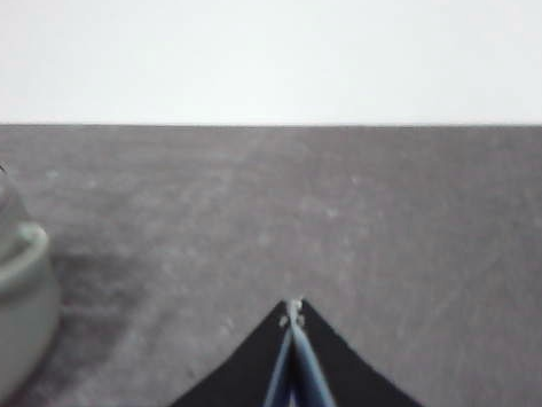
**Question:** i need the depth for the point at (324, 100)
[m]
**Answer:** 0.796 meters.

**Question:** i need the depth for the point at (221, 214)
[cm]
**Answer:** 58.6 centimeters.

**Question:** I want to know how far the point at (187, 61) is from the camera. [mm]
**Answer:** 822 millimeters.

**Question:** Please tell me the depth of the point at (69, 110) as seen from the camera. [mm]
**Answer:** 919 millimeters.

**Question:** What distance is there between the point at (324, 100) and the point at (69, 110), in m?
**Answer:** 0.449 meters.

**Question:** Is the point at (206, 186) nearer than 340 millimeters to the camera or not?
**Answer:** No.

